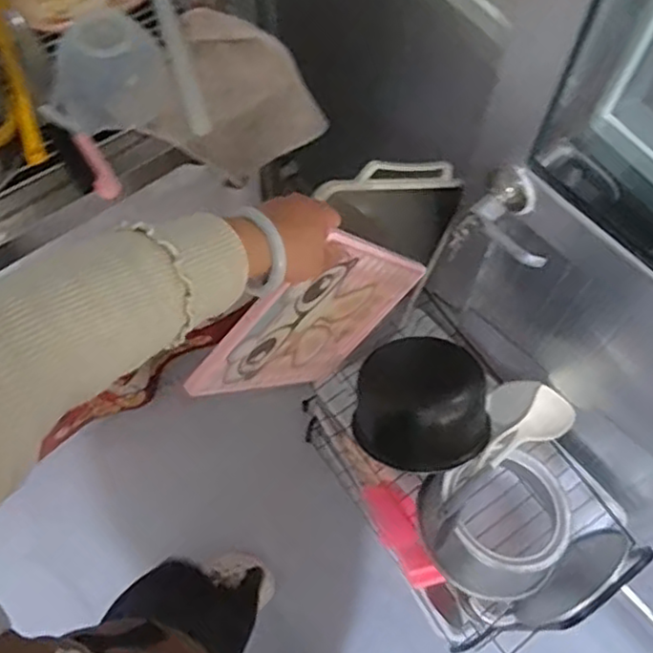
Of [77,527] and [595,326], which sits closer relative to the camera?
[595,326]

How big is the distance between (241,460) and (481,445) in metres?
0.678

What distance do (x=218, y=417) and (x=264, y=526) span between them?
0.255 metres

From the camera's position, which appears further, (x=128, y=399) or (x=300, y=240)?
(x=128, y=399)

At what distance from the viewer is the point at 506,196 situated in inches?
30.10

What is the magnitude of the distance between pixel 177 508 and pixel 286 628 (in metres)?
0.340

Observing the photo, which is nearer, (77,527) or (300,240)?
(300,240)

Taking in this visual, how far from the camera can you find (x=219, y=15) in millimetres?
951

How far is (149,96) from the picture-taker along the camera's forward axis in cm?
92.8

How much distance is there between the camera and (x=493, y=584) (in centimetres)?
93.1

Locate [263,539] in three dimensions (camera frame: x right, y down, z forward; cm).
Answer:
(-13.1, 43.9, 139.6)

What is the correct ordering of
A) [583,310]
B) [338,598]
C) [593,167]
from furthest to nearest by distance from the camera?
[338,598] → [583,310] → [593,167]

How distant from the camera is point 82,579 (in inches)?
53.51

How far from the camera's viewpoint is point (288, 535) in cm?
139.6

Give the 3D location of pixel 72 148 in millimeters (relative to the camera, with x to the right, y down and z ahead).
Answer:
(-330, -231, 880)

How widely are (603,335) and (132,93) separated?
0.700 metres

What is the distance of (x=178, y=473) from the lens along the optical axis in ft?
4.791

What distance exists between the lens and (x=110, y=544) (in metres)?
1.397

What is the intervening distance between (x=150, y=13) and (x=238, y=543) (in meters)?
0.995

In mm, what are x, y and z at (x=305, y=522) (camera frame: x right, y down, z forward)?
(-42, 404, 1399)

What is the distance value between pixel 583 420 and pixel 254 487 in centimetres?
72.8

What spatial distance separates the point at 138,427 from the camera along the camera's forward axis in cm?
146.3

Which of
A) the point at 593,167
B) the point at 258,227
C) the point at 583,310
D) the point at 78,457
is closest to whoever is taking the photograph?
the point at 258,227
